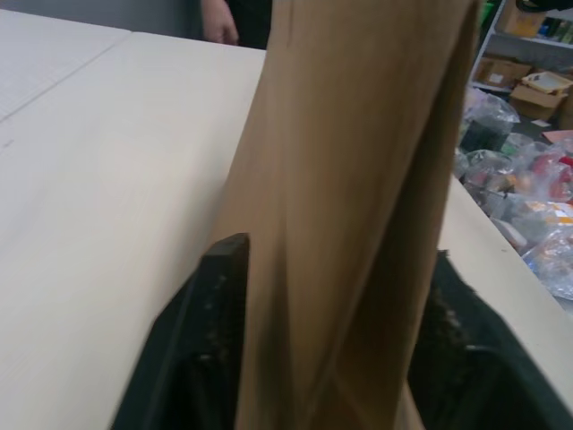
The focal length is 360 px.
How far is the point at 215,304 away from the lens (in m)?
0.065

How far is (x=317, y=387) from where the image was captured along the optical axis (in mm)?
64

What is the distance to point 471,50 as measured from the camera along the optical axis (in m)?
0.060

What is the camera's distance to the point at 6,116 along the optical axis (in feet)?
1.034

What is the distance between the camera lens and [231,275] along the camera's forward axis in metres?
0.072

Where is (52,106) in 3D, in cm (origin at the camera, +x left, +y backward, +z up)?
(23.2, -34.5, 11.0)

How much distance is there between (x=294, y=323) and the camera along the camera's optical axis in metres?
0.074

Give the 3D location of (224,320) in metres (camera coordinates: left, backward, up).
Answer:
(0.011, -0.064, -0.019)

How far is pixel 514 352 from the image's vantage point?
0.062m

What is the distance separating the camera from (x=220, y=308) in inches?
2.55

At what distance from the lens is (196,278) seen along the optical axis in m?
0.071
